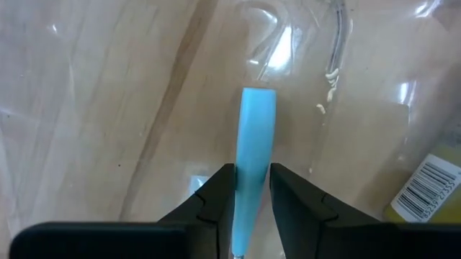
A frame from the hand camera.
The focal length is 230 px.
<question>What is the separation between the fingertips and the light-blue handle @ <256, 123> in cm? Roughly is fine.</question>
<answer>3 centimetres</answer>
